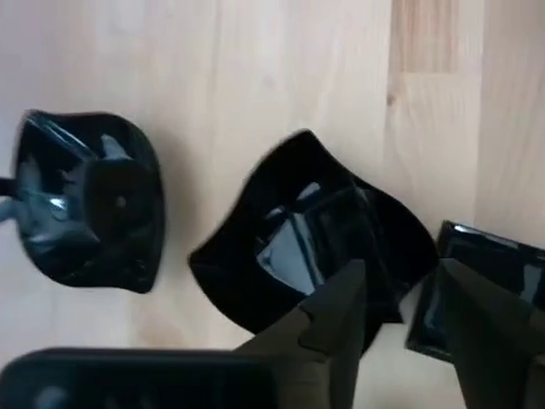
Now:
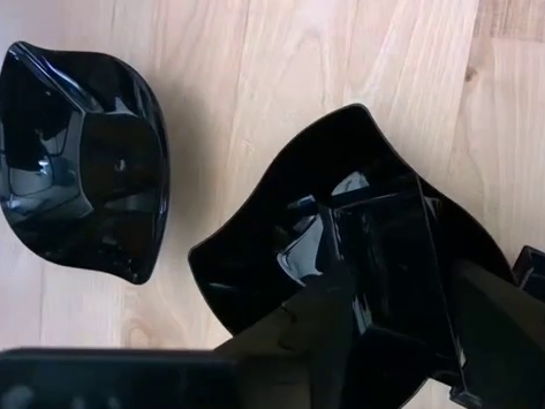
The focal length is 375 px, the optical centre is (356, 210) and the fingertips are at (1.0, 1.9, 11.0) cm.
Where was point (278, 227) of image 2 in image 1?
[257, 237]
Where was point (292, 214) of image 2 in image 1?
[267, 224]
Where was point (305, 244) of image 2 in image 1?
[279, 245]
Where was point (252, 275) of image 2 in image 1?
[239, 275]
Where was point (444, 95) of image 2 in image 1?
[372, 117]
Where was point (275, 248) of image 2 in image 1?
[255, 251]
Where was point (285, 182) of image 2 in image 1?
[257, 197]
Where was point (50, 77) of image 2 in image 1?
[59, 136]
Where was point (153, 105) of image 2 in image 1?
[149, 147]
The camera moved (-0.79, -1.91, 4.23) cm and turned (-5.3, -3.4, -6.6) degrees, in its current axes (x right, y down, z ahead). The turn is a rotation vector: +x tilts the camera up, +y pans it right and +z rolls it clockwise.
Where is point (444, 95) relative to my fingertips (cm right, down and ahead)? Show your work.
Match in image 1: (372, 117)
Lens distortion: small
Without the rotation = (372, 117) rotated by (5.3, 3.4, 6.6) degrees = (408, 83)
Parallax in x = 408 - 444 = -36 px
Pixels from centre = 408 - 356 = 52 px
Depth = (focal length * move right - pixels from centre * move ahead) / parallax = (375 * (-0.79) - 52 * 4.23) / (-36) = (-296.25 - 219.96) / (-36) = -516.21 / (-36) = 14.3 cm
Right of the camera = (x - centre x) * depth / focal length = (444 - 356) * 14.3 / 375 = 3.4 cm
Down from the camera = (y - centre y) * depth / focal length = (95 - 210) * 14.3 / 375 = -4.4 cm
Offset = (right, down, depth) - fingertips = (3.4, -4.4, 14.3) - (1.0, 1.9, 11.0) = (2.4, -6.3, 3.3) cm
Between the fingers? no
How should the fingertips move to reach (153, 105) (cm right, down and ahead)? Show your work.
Match in image 1: (149, 147)
Lens distortion: small
Without the rotation = (149, 147) rotated by (5.3, 3.4, 6.6) degrees = (183, 91)
Parallax in x = 183 - 153 = 30 px
Pixels from centre = 183 - 356 = -173 px
Depth = (focal length * move right - pixels from centre * move ahead) / parallax = (375 * (-0.79) - (-173) * 4.23) / 30 = (-296.25 - (-731.79)) / 30 = 435.54 / 30 = 14.5 cm
Right of the camera = (x - centre x) * depth / focal length = (153 - 356) * 14.5 / 375 = -7.8 cm
Down from the camera = (y - centre y) * depth / focal length = (105 - 210) * 14.5 / 375 = -4.1 cm
Offset = (right, down, depth) - fingertips = (-7.8, -4.1, 14.5) - (1.0, 1.9, 11.0) = (-8.8, -6.0, 3.5) cm
Between the fingers? no
